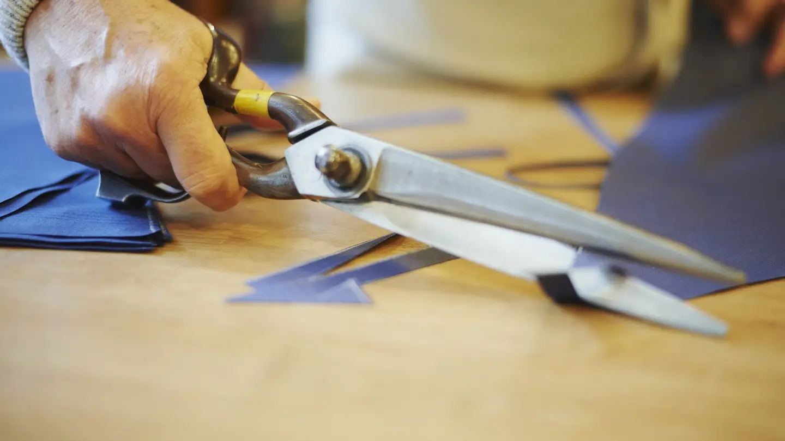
the fabric offcut at pixel [340, 282] width (real): 2.2 cm
length (the scissor blade at pixel [487, 202]): 19.6 cm
the tailor's shears at pixel [413, 192] longest dimension: 27.8 cm
object width the pivot screw at pixel [339, 165]: 1.5 cm
the scissor blade at pixel [487, 202] real width: 3.4 cm
